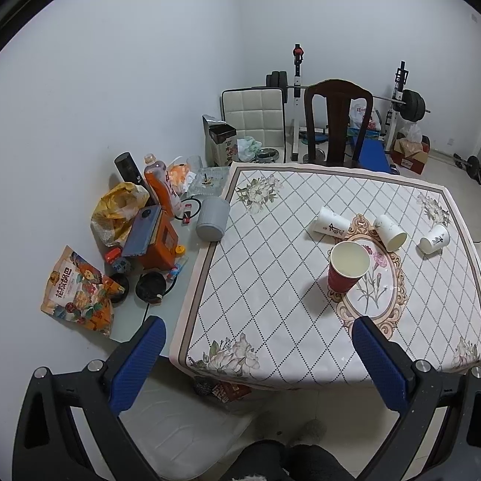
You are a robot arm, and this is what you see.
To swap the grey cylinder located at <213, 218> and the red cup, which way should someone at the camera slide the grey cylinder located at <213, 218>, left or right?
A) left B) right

B

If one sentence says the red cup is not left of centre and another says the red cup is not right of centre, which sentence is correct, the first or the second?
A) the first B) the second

A

